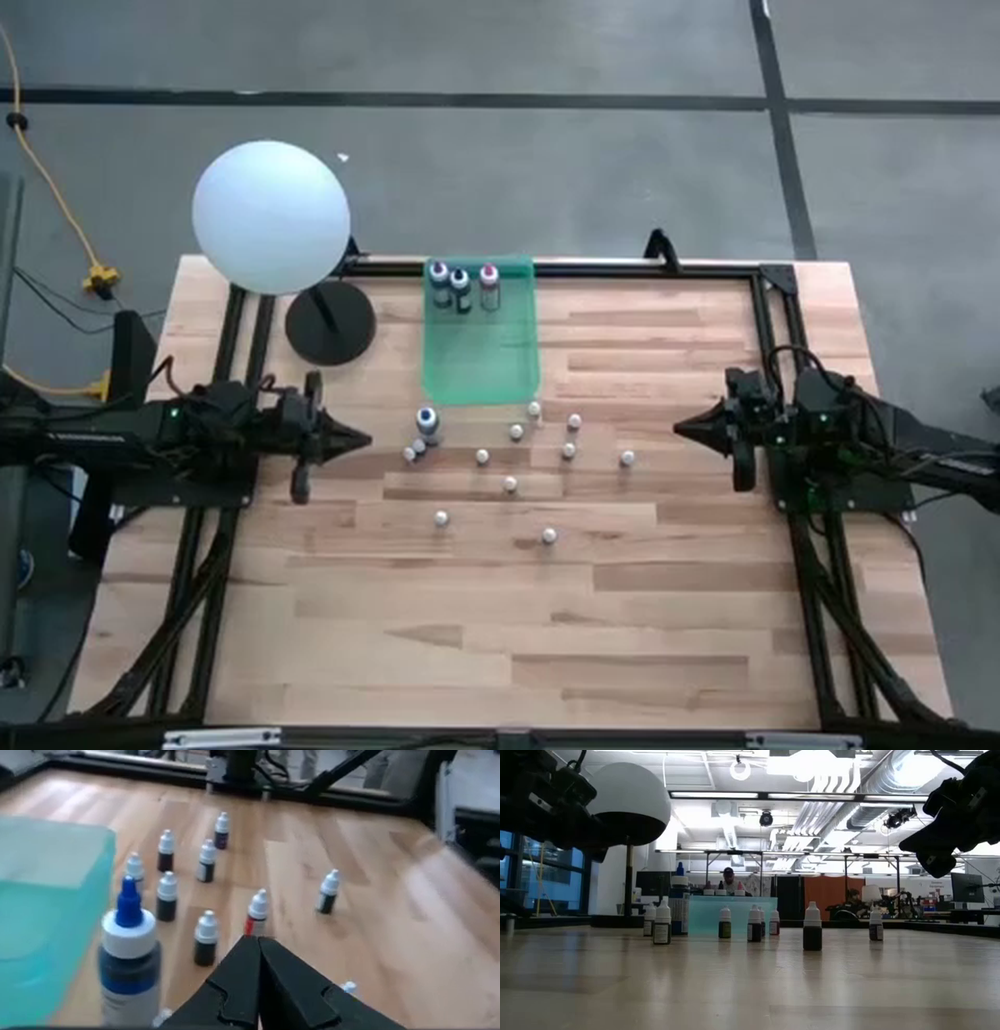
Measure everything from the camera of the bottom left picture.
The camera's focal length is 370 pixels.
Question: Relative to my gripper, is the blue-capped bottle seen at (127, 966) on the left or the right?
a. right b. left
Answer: b. left

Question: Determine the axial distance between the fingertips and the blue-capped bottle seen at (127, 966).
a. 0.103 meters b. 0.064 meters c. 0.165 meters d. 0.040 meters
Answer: b. 0.064 meters

